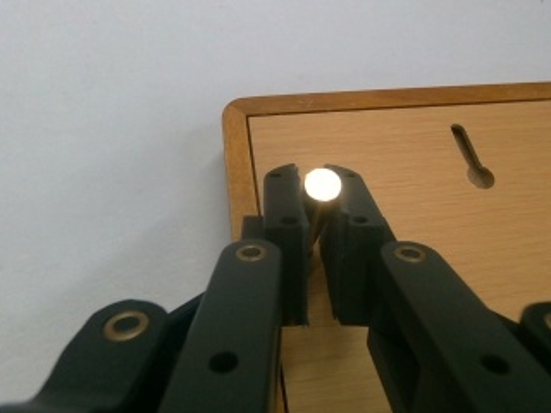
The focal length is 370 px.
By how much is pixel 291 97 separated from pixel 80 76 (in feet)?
0.323

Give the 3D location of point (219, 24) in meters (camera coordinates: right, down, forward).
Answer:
(-0.029, -0.094, 0.192)

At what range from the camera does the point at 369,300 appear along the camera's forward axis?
0.273ft

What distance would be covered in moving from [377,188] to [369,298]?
0.051 meters

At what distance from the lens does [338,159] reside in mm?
127

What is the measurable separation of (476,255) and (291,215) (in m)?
0.066

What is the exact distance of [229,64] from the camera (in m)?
0.178

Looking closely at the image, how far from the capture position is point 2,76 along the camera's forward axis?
16.5 centimetres

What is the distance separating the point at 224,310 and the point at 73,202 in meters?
0.103

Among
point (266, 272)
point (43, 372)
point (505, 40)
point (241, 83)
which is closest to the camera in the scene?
point (266, 272)

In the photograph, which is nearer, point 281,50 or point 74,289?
point 74,289

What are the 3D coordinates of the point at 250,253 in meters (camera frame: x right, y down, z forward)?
(-0.005, 0.010, 0.078)

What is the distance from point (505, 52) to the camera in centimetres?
19.3

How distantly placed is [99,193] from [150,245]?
3.0cm

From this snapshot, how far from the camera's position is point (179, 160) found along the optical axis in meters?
0.150

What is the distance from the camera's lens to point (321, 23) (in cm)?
19.7

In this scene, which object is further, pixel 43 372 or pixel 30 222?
pixel 30 222

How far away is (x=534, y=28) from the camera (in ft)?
0.662

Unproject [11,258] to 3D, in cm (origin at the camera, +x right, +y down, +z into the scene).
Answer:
(-8.9, 1.8, 12.6)

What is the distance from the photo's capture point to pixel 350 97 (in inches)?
5.78

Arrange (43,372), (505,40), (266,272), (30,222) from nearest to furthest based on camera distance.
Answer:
(266,272) → (43,372) → (30,222) → (505,40)

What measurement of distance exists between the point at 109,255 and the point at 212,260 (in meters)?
0.035

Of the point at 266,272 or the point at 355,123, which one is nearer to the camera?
the point at 266,272
